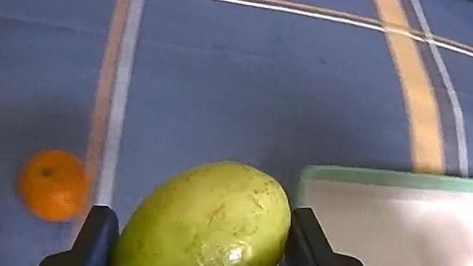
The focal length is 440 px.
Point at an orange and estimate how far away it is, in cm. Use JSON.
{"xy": [52, 179], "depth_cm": 20.2}
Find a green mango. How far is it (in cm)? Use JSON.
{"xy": [198, 247], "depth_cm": 9.4}
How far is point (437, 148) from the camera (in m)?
0.27
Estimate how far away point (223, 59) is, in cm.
28.2
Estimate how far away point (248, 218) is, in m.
0.10
